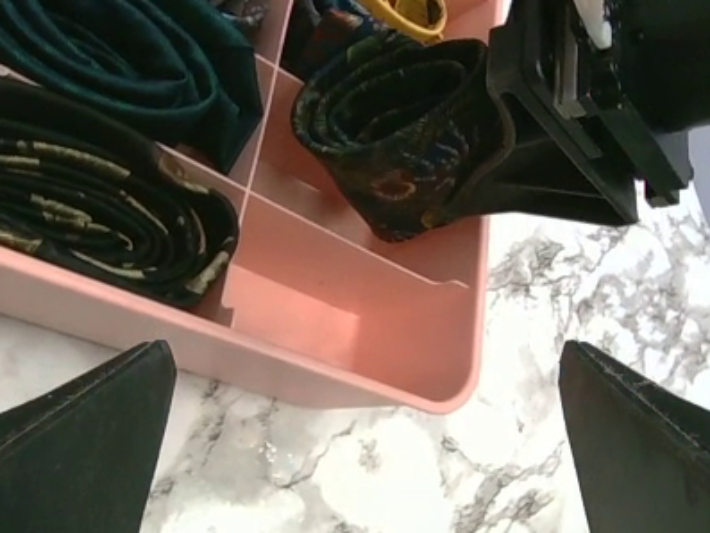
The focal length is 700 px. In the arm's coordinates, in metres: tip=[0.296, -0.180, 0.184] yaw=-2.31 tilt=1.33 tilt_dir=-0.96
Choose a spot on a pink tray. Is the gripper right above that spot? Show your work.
Pink tray: pixel (328, 315)
Spot straight below the gripper: (78, 440)
Offset right in the image: about 0.111 m
Offset up in the image: about 0.071 m
Image right, in the arm's axes = (cos(yaw), sin(yaw)) = (cos(-2.31), sin(-2.31)) = (-0.674, -0.739)
Image up, in the arm's axes = (-sin(yaw), cos(yaw)) = (0.739, -0.674)
Move = offset right * image right + offset up * image up = 0.111 * (-0.674, -0.739) + 0.071 * (0.739, -0.674) = (-0.022, -0.130) m
Target = tip + move = (0.296, -0.180) + (-0.022, -0.130) = (0.274, -0.310) m
Length of the move = sqrt((-0.022)^2 + (-0.130)^2) = 0.132 m
Lined up (within 0.02 m)? 0.132 >= 0.02, so no
